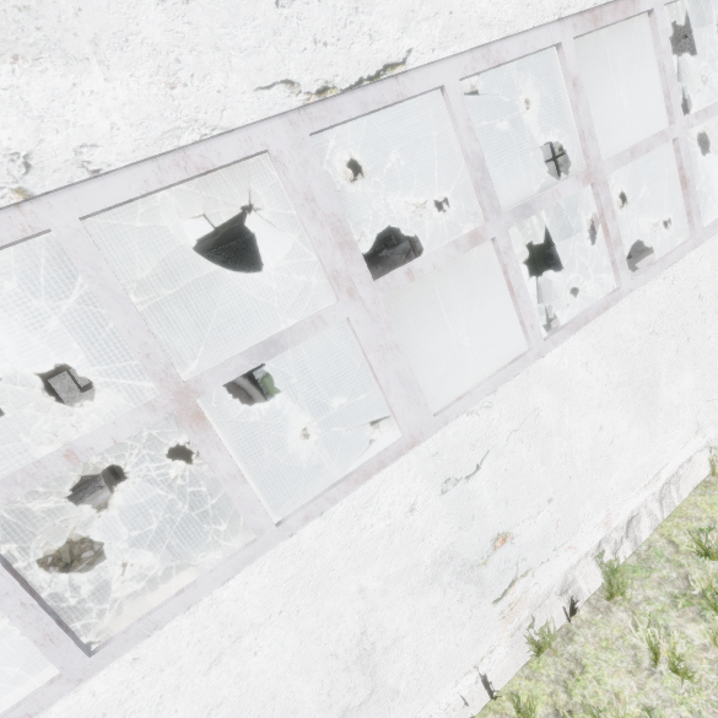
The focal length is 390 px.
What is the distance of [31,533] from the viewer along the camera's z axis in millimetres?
13279

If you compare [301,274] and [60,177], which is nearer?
[60,177]

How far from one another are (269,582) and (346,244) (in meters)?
2.43

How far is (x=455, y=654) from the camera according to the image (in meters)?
3.43

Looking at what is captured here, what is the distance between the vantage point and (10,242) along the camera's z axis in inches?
81.4

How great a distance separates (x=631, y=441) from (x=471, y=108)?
15.7 meters

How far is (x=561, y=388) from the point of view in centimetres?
368

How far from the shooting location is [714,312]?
15.0 feet

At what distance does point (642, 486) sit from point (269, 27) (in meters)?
5.37

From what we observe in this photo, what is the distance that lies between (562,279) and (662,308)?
34.3 feet

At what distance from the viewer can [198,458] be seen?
28.3ft

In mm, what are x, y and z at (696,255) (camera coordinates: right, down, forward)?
(3713, -1130, 4331)

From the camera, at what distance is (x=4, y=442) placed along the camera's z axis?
19590mm

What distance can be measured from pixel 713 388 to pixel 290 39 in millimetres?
5690

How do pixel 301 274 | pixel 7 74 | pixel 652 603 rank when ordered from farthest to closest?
pixel 301 274 → pixel 652 603 → pixel 7 74

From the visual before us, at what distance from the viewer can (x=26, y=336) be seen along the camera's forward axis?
1665 centimetres

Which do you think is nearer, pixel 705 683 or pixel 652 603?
pixel 705 683

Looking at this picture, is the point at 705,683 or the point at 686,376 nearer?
the point at 705,683

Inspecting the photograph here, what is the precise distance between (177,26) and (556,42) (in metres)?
3.00

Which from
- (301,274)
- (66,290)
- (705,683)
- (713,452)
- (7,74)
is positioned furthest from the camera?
(301,274)

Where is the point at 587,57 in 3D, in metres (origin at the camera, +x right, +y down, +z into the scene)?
(9.06, -11.96, 15.92)

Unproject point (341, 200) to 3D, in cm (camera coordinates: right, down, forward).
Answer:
(-93, -855, 2159)

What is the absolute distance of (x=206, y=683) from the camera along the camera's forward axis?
2584mm
